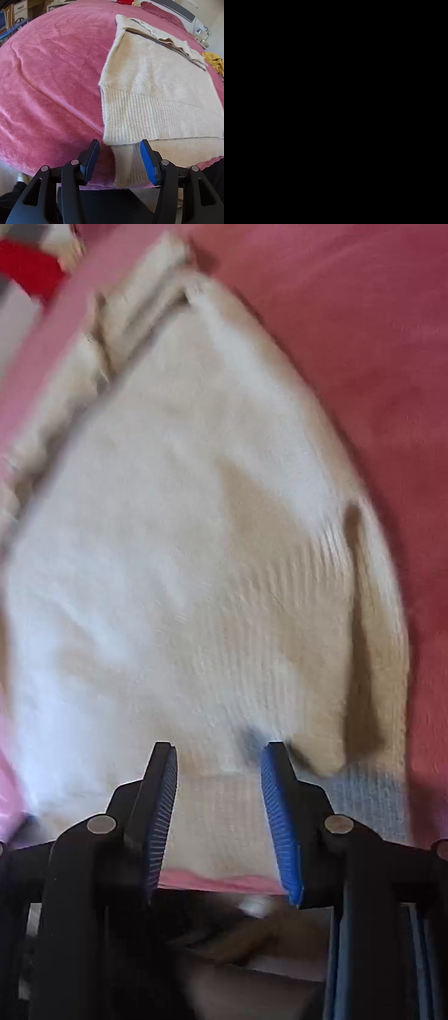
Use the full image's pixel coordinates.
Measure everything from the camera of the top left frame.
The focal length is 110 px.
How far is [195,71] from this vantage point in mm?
269

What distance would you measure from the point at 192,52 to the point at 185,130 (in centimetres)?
41.5

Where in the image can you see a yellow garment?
(217, 63)

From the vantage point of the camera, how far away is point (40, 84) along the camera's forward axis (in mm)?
140

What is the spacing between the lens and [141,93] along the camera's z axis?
16.7 centimetres

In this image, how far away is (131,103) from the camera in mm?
155

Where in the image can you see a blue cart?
(5,36)

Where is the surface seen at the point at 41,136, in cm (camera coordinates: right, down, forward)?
(-9.5, 3.2, 11.4)

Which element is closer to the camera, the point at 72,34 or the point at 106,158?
the point at 106,158

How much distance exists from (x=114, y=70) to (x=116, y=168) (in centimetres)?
15.4

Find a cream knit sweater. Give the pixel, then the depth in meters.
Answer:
(155, 96), 0.171 meters

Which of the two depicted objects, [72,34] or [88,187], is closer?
[88,187]

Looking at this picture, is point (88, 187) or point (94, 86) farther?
point (94, 86)

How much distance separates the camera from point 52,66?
0.158m

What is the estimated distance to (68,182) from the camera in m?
0.052

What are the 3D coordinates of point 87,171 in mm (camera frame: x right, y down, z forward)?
(-19, 44, 67)

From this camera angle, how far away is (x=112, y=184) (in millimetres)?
114

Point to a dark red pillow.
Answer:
(162,13)

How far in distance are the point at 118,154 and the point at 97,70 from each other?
0.142 metres

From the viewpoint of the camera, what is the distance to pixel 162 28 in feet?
1.402

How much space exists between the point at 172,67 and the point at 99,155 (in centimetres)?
27.2

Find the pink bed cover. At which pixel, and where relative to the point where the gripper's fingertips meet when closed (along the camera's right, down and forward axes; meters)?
[43,85], offset (-0.121, -0.080, 0.012)
